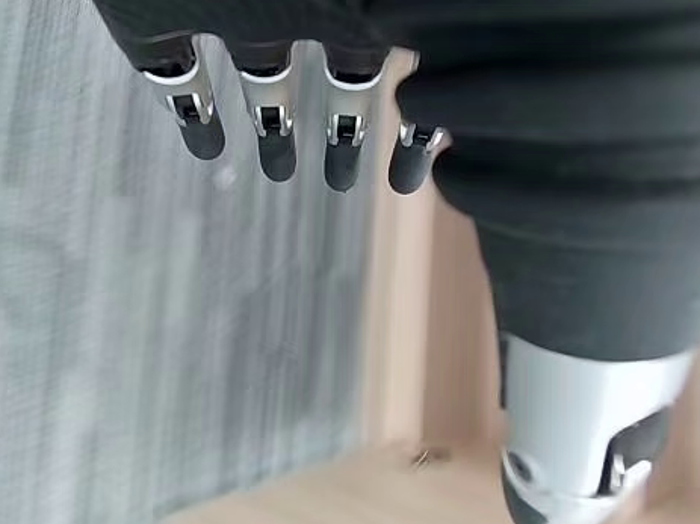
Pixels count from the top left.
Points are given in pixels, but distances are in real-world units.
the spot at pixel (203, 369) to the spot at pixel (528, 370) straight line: 66.5 centimeters.
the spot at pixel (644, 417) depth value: 6.9 centimeters.
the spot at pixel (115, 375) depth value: 58.7 centimeters.
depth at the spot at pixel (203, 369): 67.4 centimeters.
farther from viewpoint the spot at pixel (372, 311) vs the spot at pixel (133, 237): The spot at pixel (372, 311).
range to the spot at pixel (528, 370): 7.2 centimeters.
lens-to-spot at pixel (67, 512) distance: 53.3 centimeters.
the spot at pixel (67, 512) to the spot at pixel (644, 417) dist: 66.7 centimeters.
